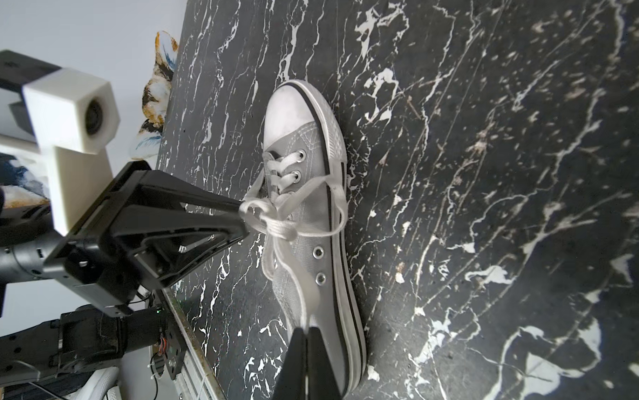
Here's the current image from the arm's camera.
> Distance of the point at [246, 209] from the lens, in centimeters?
17.9 centimeters
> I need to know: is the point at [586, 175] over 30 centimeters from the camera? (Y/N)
N
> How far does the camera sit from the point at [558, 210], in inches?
5.1 inches
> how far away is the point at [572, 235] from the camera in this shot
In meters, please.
0.126 meters
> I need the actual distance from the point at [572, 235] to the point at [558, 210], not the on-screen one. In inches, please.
0.5 inches
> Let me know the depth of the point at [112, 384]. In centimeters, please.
56.4 centimeters
